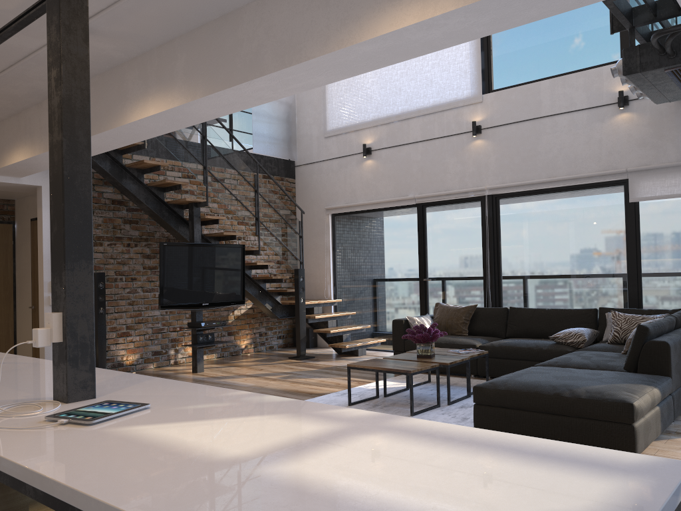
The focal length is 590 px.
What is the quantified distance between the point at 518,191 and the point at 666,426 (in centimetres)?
379

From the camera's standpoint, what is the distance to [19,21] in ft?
7.49

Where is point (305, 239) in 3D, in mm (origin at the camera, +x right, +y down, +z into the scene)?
(-551, -400, 9303)

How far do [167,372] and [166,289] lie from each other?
1.17 meters

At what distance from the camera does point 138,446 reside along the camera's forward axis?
55.0 inches

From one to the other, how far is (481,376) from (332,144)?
4.37 metres

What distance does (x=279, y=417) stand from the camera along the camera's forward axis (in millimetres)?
1644

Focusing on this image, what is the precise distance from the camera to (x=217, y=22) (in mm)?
3551

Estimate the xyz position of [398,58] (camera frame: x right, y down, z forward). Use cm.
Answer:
(30, -107, 307)

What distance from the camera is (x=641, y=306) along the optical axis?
20.5ft

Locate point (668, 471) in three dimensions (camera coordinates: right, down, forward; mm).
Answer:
(627, 395, 1127)

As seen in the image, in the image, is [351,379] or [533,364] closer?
[533,364]

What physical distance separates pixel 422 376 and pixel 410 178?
2977 mm

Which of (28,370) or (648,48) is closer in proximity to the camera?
(28,370)

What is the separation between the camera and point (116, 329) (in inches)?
276

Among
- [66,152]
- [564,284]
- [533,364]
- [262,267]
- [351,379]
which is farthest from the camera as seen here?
[262,267]

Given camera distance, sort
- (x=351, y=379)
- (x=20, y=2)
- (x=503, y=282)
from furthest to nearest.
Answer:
(x=503, y=282)
(x=351, y=379)
(x=20, y=2)

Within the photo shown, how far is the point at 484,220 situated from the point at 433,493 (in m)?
6.62

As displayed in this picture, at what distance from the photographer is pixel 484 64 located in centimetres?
736

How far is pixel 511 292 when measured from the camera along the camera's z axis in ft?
23.6

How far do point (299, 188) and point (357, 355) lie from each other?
9.69 feet

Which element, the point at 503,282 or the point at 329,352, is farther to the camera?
the point at 329,352

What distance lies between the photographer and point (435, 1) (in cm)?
258
